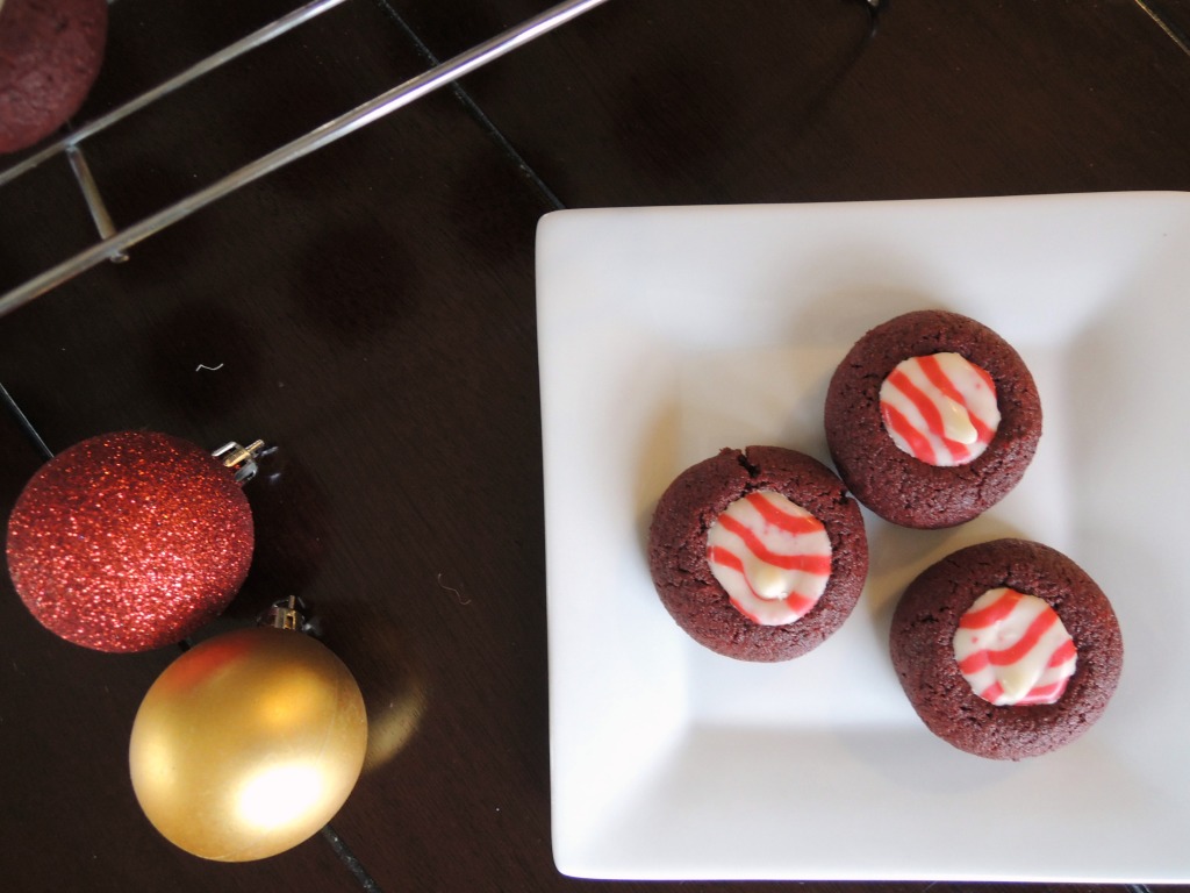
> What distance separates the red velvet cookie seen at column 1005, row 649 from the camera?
22.9cm, roughly.
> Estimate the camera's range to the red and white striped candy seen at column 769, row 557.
Roughly 22.9cm from the viewpoint.
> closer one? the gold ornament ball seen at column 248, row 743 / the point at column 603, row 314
Should be the gold ornament ball seen at column 248, row 743.
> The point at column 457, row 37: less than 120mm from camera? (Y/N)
N
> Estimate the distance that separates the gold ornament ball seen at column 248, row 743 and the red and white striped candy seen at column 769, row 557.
It's about 10.5cm.
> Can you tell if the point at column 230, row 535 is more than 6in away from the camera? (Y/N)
Y
